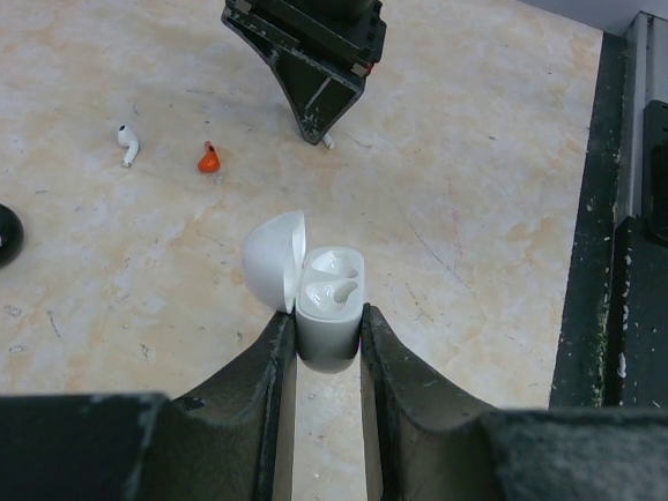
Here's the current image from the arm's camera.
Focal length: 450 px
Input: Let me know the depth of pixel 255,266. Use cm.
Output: The depth is 13.0 cm.
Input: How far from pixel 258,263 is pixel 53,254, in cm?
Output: They're about 21.6 cm apart.
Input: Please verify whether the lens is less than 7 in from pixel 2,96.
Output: no
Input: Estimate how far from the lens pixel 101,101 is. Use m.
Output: About 0.364 m from the camera.
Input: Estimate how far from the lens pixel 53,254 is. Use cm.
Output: Close to 28.0 cm.
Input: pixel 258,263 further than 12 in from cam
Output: no
